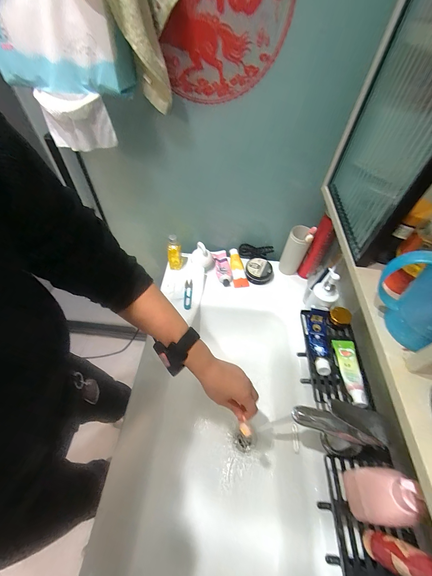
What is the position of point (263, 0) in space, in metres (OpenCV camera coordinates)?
(0.071, -0.436, 0.365)

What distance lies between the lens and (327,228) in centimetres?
63.7

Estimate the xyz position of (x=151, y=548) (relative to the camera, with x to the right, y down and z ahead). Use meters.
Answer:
(-0.122, 0.491, 0.453)

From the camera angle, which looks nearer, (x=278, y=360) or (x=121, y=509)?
(x=121, y=509)

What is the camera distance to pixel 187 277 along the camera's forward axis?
2.417ft

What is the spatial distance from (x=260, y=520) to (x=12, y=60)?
38.06 inches

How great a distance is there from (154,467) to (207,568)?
194mm

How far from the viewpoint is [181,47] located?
44.7 cm

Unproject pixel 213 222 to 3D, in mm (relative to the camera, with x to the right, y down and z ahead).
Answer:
(-10, -230, 843)

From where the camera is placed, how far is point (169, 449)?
0.571 meters

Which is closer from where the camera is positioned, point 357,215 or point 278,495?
point 357,215

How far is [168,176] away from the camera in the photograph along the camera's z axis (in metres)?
0.678

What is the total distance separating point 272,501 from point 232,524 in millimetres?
98

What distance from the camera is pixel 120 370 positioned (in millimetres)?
1270

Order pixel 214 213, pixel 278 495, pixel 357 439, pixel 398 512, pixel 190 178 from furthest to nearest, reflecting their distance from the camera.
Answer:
pixel 214 213 > pixel 190 178 > pixel 278 495 > pixel 357 439 > pixel 398 512

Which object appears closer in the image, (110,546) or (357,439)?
(357,439)

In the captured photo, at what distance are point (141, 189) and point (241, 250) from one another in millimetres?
363

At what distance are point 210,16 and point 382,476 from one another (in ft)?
2.438

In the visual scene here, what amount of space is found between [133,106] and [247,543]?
37.43 inches

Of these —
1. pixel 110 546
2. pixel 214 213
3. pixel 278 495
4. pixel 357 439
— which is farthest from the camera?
pixel 214 213

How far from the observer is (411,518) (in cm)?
28.4

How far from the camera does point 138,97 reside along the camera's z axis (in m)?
0.509

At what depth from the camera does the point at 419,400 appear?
0.258m
